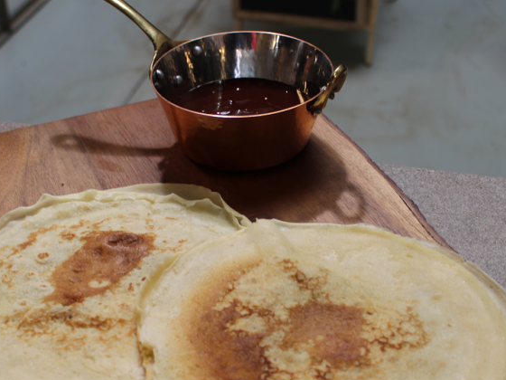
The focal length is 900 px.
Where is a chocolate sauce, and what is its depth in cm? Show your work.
Location: (239, 97)
Edges: (173, 101), (296, 95)
Span in the image = √((296 - 173)² + (101 - 95)²) = 123 px
True span ≈ 10.7 cm
Depth = focal length × true span / span in the image = 900 × 10.7 / 123 = 78.3 cm
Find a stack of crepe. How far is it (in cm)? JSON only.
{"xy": [220, 348], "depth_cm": 61.0}
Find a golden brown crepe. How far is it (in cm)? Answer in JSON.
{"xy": [333, 354], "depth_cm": 60.4}
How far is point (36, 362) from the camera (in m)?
0.61
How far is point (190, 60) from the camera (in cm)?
81.5
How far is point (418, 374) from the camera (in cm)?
59.0
